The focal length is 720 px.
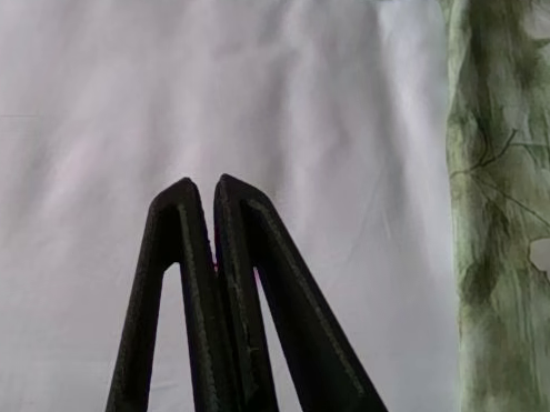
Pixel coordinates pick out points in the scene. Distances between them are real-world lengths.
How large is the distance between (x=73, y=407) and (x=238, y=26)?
269 millimetres

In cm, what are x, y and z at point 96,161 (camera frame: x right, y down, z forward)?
(-9.6, -2.4, 37.5)

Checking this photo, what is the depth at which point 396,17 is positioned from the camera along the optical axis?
490 mm

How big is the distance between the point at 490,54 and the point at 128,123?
222 millimetres

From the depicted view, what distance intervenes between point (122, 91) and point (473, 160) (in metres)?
0.193

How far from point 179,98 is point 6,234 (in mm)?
131

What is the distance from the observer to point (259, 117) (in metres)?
0.414

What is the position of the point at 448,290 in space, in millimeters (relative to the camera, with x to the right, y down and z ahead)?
(79, 40, 360)

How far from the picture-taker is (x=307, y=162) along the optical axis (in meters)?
0.398

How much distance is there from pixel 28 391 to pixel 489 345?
207 mm

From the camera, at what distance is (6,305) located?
1.037 feet

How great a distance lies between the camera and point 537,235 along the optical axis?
386 mm

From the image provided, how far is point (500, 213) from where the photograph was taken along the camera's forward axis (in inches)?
15.32

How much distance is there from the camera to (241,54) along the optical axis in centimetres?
44.6

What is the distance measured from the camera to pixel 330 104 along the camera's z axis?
429mm

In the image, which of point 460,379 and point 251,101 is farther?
point 251,101

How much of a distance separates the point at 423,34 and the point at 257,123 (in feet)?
0.449

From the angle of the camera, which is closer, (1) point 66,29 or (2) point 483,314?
(2) point 483,314

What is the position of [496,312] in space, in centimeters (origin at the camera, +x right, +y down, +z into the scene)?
(9.9, 5.0, 35.5)

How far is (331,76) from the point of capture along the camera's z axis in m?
0.445

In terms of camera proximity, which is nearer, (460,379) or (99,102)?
(460,379)
